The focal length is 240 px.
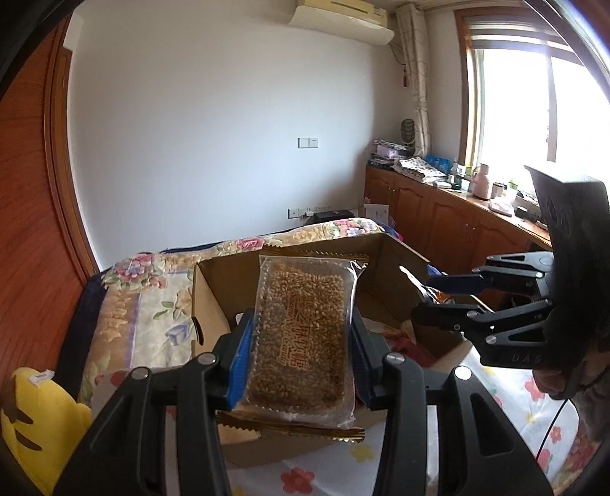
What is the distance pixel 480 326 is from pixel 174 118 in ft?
6.03

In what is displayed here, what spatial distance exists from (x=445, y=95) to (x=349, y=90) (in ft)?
2.73

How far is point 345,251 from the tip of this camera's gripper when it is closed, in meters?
0.24

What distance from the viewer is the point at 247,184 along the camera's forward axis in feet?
5.69

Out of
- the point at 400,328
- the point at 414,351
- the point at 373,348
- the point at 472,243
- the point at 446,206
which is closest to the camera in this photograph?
the point at 373,348

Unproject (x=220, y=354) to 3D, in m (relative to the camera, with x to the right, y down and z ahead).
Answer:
(-0.031, 0.038, 0.078)

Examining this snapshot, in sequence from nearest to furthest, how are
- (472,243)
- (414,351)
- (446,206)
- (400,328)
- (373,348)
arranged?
(373,348) → (414,351) → (400,328) → (472,243) → (446,206)

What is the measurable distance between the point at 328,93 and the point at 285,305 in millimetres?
1978

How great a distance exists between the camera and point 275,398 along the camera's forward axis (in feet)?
0.27

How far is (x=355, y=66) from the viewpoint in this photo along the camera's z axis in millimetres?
1494

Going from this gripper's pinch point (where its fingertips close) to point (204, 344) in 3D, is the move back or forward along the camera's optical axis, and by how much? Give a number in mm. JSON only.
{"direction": "forward", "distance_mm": 65}

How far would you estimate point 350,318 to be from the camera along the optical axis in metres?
0.11

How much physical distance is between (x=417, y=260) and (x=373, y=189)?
6.076 feet

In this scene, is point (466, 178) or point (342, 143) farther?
point (342, 143)

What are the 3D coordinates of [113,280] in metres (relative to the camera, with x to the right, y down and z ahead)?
(-0.785, 0.113, 0.728)

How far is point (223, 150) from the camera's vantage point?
153.6 cm

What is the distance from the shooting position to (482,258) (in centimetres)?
111.1

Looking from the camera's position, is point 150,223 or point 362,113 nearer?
point 150,223

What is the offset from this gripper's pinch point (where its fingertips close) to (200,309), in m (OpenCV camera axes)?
(-0.109, 0.025, 0.098)

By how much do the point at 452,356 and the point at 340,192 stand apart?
201.3cm

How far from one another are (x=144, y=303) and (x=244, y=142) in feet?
4.41

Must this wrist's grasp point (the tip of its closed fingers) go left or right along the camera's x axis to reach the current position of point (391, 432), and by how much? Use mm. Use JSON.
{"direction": "right", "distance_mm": 24}

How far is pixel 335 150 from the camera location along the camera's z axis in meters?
1.85

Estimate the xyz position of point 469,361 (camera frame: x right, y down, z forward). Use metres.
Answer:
(0.258, 0.168, 0.267)

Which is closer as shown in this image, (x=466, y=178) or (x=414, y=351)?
(x=414, y=351)

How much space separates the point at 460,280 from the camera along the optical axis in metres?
0.16

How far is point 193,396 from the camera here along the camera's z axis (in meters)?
0.05
